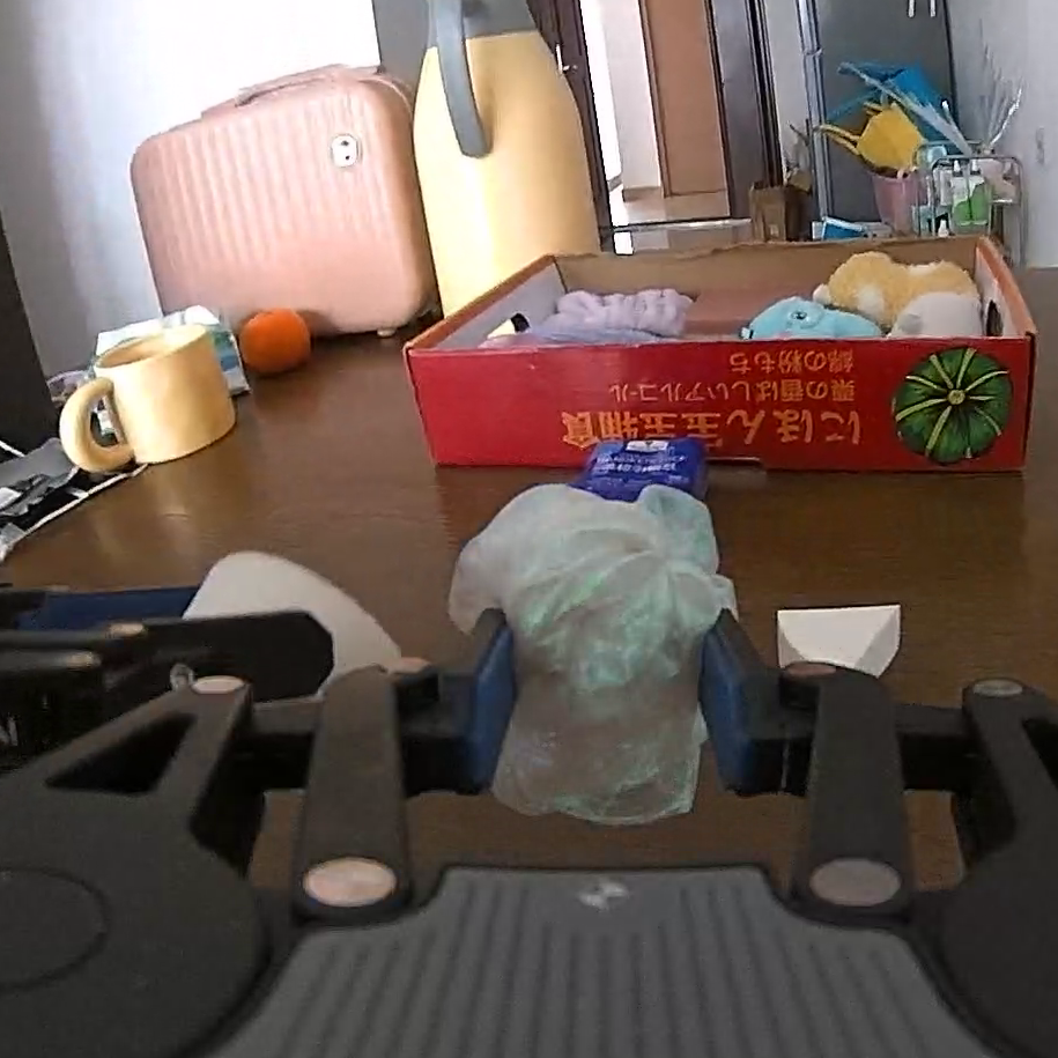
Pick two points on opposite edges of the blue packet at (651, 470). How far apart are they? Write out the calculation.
Real span ≈ 5.9 cm
Endpoints: (580, 472), (706, 469)
Span in pixels = √((706 − 580)² + (472 − 469)²) = 126 px
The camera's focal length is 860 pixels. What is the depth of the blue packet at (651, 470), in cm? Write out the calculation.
Depth = focal length × real span ÷ span in pixels = 860 × 5.9 ÷ 126 = 40.3 cm
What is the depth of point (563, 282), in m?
0.660
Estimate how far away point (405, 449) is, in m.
0.527
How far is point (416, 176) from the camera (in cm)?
71.9
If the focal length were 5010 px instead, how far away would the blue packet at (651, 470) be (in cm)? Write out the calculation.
Depth = focal length × real span ÷ span in pixels = 5010 × 5.9 ÷ 126 = 234.6 cm
